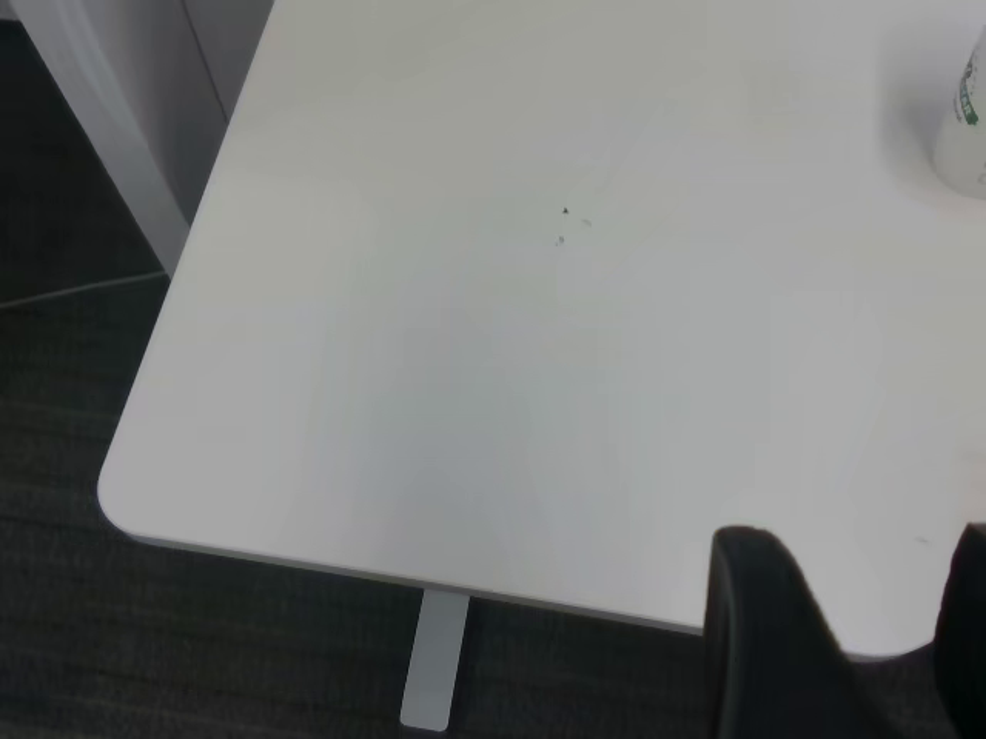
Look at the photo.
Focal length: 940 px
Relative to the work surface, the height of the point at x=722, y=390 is 0 centimeters.
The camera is 47 centimeters above the work surface.
